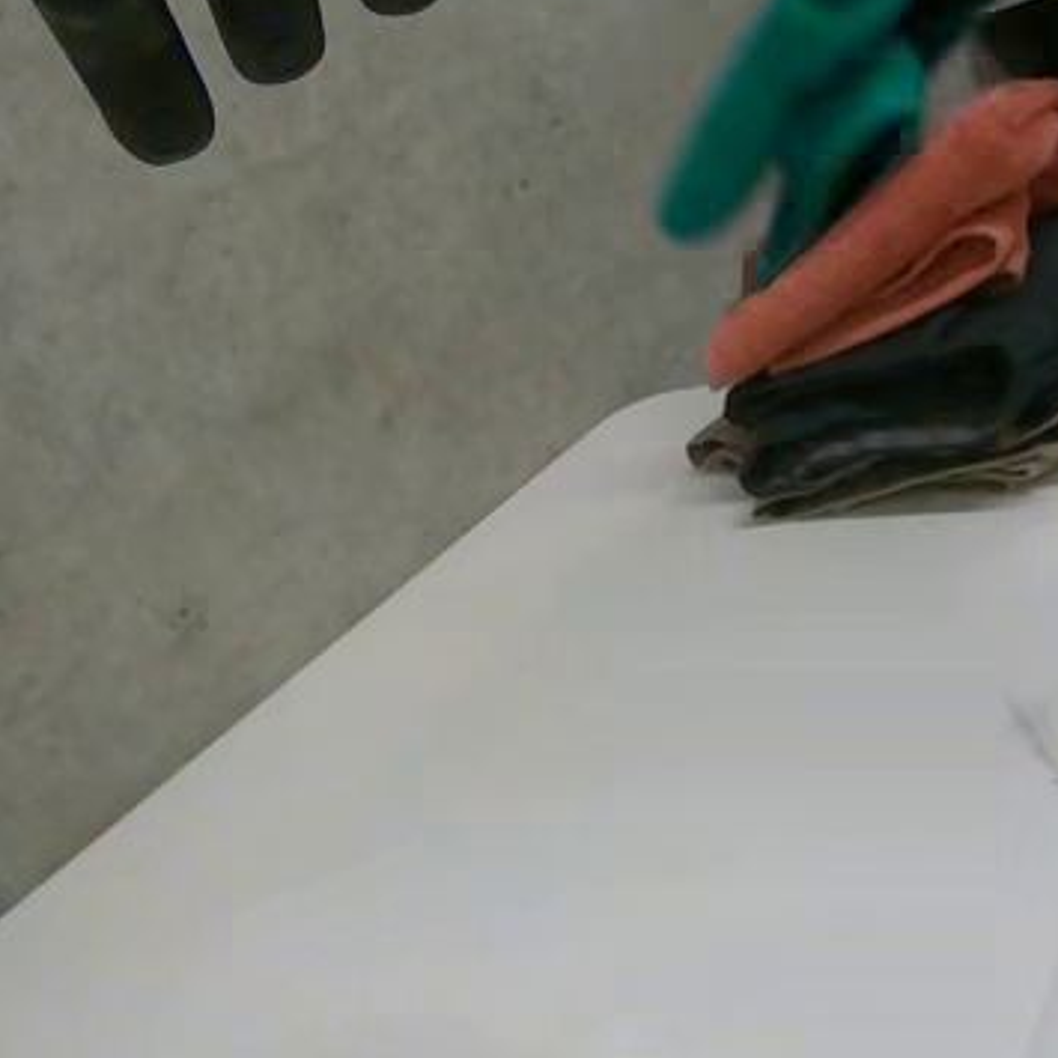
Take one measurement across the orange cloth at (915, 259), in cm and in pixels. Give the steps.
Real size ≈ 6.7 cm
Opposite edges: (863, 199), (953, 303)
Size in the image = √((953 − 863)² + (303 − 199)²) = 138 px
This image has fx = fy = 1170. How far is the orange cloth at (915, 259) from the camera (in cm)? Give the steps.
Depth = focal length × real size ÷ size in the image = 1170 × 6.7 ÷ 138 = 56.8 cm
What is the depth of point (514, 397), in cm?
94.2
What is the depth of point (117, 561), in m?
0.690
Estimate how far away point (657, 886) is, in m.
0.421
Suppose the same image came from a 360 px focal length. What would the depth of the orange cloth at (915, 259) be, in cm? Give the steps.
Depth = focal length × real size ÷ size in the image = 360 × 6.7 ÷ 138 = 17.5 cm
